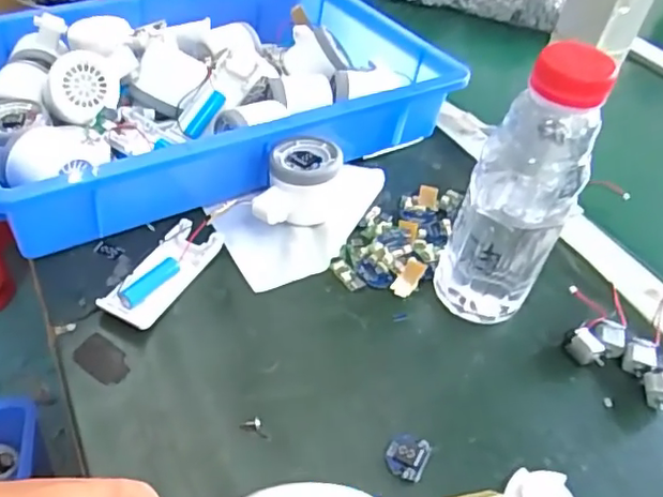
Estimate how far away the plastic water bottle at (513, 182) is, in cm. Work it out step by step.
Endpoints: (595, 47), (460, 319)
Physical span ≈ 19.5 cm
Span in the image = sqrt((595 - 460)^2 + (319 - 47)^2) = 304 px
Focal length ≈ 620 px
Distance from the camera = focal length * physical span / span in the image = 620 * 19.5 / 304 = 39.8 cm
